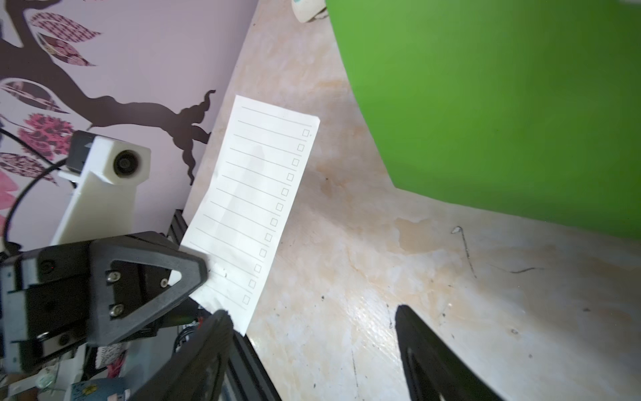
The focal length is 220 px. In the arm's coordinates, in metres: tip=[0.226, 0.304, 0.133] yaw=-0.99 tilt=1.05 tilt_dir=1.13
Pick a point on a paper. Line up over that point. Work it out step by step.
Paper: pixel (237, 226)
Going straight down, the gripper lands at: (419, 307)
Offset right in the image ≈ -0.077 m
Offset up in the image ≈ 0.050 m
Image right, in the arm's axes = (cos(yaw), sin(yaw)) = (cos(-0.99), sin(-0.99)) = (0.549, -0.836)
Image up, in the arm's axes = (-sin(yaw), cos(yaw)) = (0.836, 0.549)
Move = offset right · image right + offset up · image up = -0.077 · (0.549, -0.836) + 0.050 · (0.836, 0.549) = (0.000, 0.092) m
Goal = tip + move = (0.226, 0.304) + (0.000, 0.092) = (0.226, 0.396) m
Distance to move = √(0.000² + 0.092²) = 0.092 m
Lined up before the move (within 0.02 m)? 0.092 ≥ 0.02, so no
